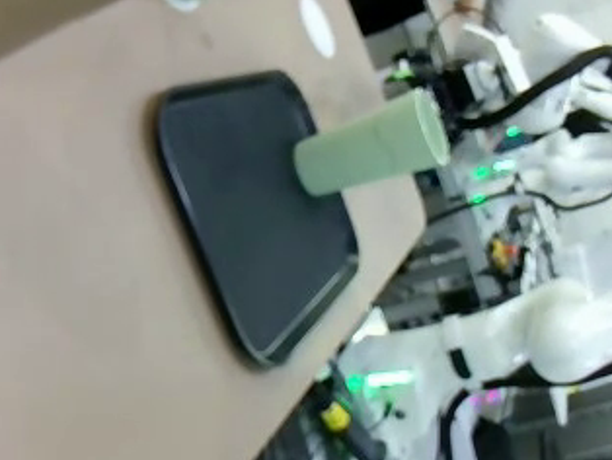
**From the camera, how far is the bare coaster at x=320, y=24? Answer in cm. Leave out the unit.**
104.8

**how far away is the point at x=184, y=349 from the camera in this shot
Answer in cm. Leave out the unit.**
53.2

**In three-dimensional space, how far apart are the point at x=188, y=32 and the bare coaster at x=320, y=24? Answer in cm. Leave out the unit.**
41.3

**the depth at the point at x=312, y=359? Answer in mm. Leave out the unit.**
715

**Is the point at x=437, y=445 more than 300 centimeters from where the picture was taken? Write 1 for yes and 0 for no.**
0

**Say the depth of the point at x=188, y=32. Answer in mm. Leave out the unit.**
677

